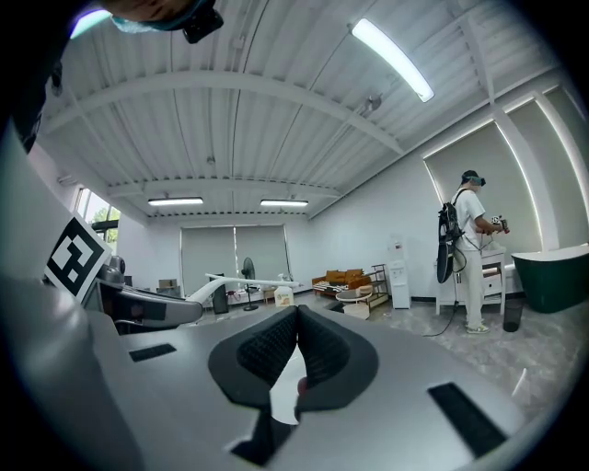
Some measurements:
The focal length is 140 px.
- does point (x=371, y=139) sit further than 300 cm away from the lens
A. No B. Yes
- A
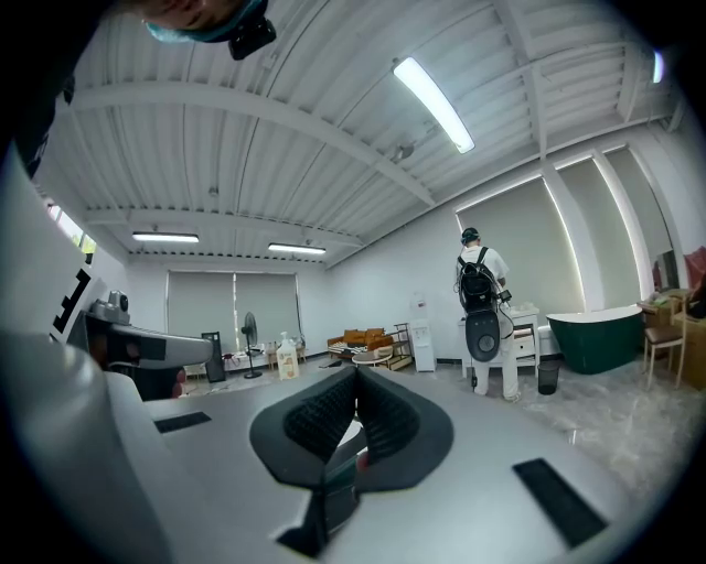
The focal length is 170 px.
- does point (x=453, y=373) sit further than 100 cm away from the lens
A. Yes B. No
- A
